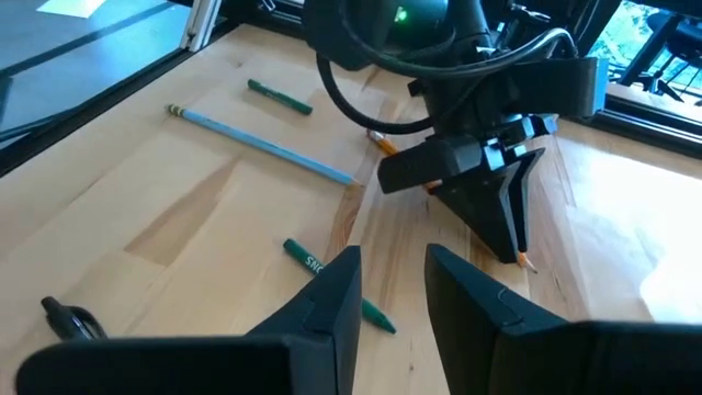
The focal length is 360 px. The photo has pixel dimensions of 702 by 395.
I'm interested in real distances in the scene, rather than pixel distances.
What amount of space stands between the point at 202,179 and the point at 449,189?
0.180 m

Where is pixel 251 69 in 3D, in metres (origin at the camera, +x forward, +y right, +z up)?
(0.386, -0.112, 0.140)

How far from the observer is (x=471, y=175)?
24.4cm

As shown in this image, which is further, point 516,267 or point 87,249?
point 516,267

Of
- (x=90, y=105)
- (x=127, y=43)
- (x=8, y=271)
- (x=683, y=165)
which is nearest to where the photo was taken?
(x=8, y=271)

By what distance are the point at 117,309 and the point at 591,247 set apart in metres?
0.332

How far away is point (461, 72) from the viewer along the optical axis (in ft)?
0.654

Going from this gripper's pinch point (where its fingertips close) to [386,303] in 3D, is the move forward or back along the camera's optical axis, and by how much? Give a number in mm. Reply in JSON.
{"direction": "forward", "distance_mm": 108}

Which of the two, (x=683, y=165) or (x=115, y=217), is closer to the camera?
(x=115, y=217)

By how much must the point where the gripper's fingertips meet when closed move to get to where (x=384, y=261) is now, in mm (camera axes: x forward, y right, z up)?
(131, 9, -24)

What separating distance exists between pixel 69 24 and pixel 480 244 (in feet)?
8.729

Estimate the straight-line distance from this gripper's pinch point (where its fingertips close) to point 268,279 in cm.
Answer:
12.6

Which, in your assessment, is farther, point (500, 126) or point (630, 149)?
point (630, 149)

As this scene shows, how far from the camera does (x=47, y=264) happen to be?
195 mm

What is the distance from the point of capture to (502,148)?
235 mm

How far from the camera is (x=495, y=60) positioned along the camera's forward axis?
20.2 centimetres

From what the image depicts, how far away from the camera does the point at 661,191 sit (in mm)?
365

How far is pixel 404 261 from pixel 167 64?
1.024 feet

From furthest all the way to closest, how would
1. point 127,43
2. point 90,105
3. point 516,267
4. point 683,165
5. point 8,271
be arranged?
point 127,43
point 683,165
point 90,105
point 516,267
point 8,271

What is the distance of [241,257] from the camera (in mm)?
221

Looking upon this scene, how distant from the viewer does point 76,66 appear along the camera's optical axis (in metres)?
1.739

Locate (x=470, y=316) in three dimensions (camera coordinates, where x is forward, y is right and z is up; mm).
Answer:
(69, 22, -23)

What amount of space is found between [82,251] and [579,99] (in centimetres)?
29.6

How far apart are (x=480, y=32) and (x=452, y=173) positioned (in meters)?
0.102

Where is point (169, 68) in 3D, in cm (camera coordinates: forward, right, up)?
(35.8, -18.8, 13.1)

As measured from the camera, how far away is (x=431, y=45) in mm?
228

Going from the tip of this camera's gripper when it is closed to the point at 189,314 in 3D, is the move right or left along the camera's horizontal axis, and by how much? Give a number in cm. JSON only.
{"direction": "left", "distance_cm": 10.0}
